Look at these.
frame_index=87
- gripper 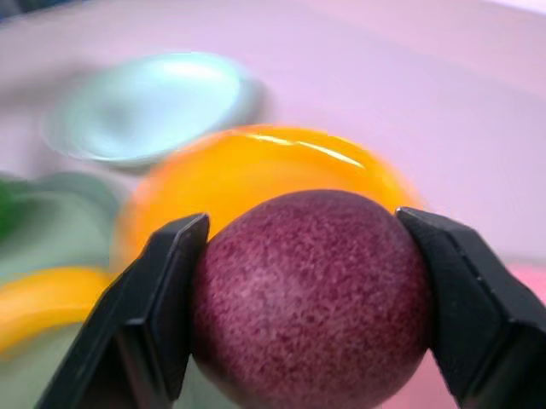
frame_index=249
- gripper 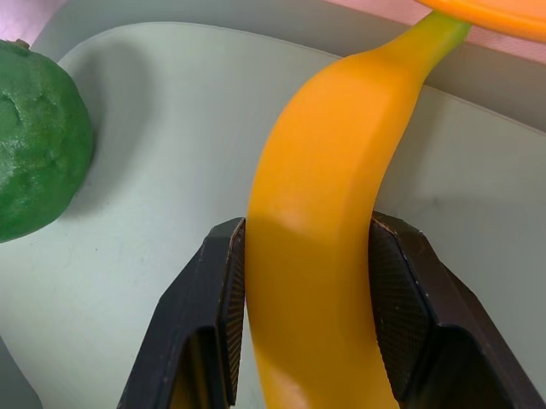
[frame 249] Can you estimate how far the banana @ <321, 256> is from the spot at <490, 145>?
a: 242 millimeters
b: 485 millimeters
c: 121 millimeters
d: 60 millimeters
d
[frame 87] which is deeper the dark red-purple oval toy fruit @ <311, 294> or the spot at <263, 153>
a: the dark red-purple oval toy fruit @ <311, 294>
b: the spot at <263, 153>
b
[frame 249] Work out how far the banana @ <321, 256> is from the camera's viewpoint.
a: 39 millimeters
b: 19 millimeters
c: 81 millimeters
c
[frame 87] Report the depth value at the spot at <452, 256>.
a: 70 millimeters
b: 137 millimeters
a
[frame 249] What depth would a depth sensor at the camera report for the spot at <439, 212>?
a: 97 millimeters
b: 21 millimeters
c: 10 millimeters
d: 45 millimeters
a
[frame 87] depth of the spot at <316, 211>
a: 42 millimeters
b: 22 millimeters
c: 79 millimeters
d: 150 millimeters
c
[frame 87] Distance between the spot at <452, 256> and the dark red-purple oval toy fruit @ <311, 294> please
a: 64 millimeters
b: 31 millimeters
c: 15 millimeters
b
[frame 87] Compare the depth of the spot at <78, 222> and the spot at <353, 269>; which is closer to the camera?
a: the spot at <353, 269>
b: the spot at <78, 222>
a
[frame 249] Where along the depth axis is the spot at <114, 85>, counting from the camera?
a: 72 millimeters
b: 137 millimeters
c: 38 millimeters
b
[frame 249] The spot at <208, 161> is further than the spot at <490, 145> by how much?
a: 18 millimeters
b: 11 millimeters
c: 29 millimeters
c
